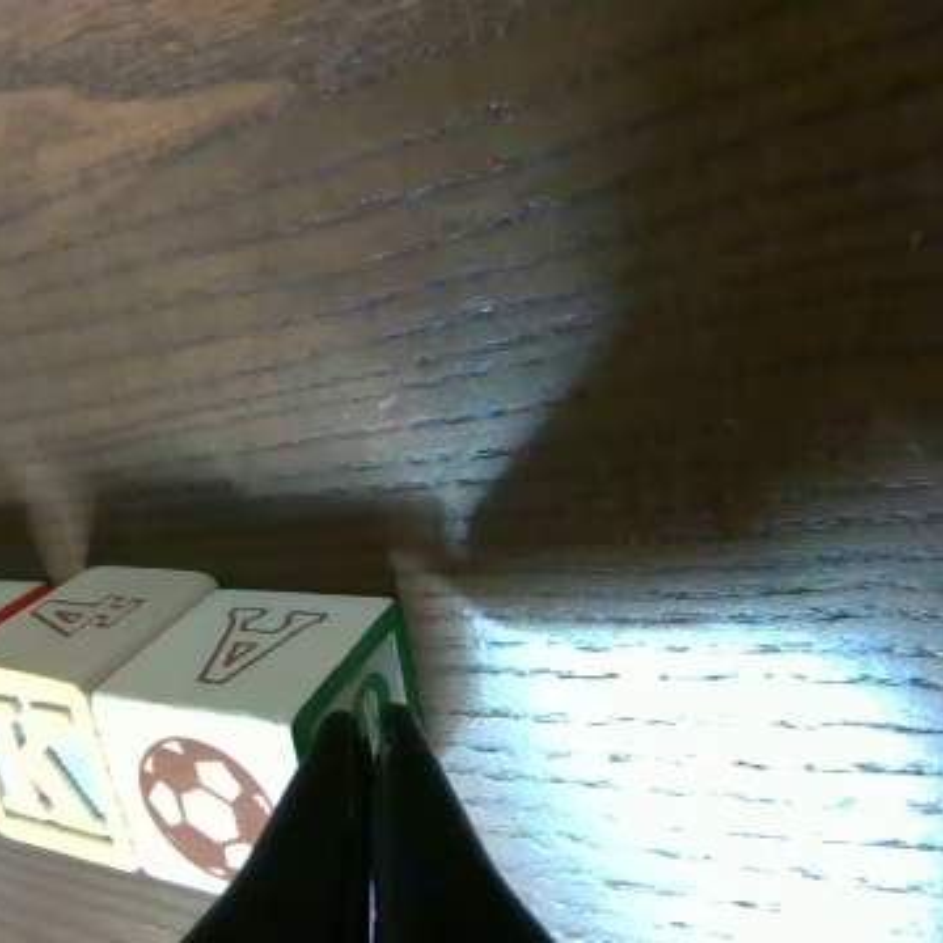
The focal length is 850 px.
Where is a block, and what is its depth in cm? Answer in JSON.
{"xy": [22, 679], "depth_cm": 11.1}
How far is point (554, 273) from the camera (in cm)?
9.2
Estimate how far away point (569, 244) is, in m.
0.09
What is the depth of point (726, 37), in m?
0.08
